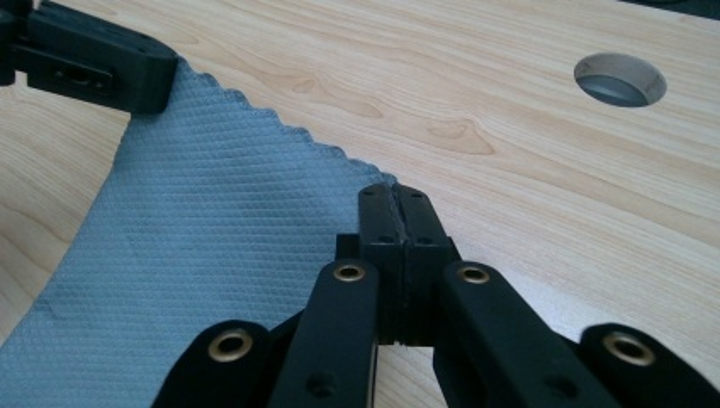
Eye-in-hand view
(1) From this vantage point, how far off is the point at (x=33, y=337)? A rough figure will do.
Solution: Looks like 14 cm.
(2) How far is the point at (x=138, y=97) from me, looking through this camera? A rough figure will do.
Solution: 13 cm.
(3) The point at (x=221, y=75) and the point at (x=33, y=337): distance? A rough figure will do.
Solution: Close to 18 cm.
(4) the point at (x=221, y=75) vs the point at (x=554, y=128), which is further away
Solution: The point at (x=221, y=75) sits farther back.
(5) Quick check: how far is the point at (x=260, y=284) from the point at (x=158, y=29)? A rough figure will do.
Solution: I'd say 27 cm.
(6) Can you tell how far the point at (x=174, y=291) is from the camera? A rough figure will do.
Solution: Around 14 cm.
